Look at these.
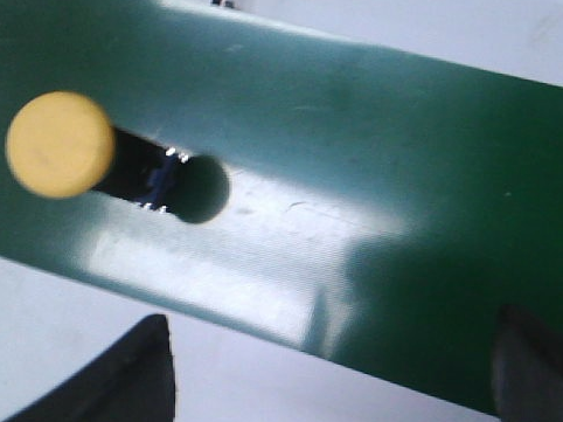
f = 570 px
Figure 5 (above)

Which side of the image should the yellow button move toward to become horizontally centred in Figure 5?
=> right
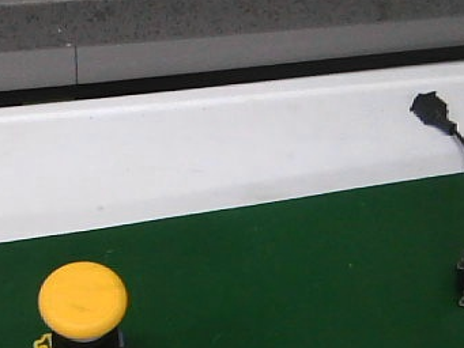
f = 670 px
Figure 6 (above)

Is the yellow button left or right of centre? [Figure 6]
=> left
